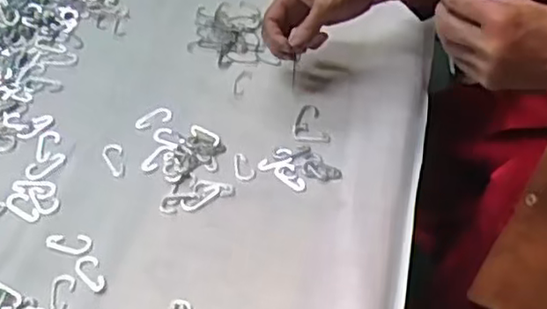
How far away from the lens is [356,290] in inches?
21.03

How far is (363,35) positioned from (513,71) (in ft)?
0.871

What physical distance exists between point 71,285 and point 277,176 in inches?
7.87

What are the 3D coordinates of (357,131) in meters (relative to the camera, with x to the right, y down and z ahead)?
(0.082, -0.022, 0.655)

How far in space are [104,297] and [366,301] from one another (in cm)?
20.8

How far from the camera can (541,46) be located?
1.612ft

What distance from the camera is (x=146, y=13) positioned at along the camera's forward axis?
79.5cm

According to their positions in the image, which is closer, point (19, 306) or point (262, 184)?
point (19, 306)

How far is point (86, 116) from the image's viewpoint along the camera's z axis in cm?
67.3

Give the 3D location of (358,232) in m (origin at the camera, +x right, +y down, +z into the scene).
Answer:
(0.073, 0.068, 0.574)

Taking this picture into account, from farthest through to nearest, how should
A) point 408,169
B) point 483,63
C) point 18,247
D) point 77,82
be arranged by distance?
point 77,82 → point 408,169 → point 18,247 → point 483,63

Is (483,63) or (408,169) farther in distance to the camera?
(408,169)

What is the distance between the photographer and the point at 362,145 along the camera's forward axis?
64.1cm

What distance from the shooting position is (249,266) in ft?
1.807

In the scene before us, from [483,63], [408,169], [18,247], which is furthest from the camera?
[408,169]

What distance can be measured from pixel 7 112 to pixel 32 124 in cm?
3.1

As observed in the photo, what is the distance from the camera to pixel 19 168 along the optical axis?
0.633 metres

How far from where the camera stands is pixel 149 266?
1.837ft

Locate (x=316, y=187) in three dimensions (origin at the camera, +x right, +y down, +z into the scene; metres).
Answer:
(0.039, 0.030, 0.607)

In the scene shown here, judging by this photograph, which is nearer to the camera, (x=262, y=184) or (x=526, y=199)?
(x=262, y=184)

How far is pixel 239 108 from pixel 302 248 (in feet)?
0.599

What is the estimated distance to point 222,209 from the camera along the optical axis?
59.3cm

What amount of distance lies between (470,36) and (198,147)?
0.884 ft
